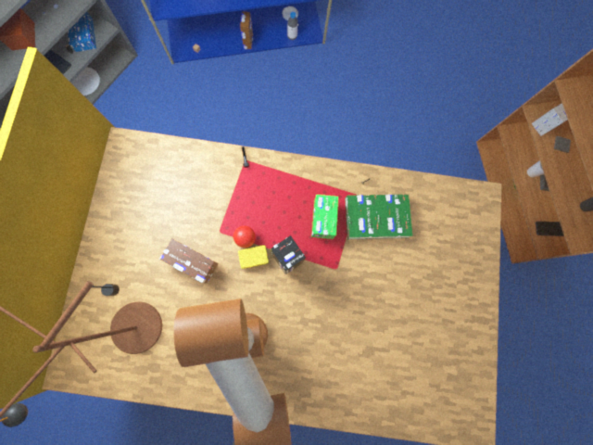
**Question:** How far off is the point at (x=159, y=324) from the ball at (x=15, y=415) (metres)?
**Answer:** 0.414 m

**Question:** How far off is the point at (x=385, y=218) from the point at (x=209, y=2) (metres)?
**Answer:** 1.381 m

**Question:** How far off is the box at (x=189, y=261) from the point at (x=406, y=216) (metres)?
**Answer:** 0.691 m

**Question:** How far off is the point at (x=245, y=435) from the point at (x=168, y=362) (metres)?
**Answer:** 0.476 m

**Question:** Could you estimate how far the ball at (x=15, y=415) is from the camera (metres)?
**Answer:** 0.707 m

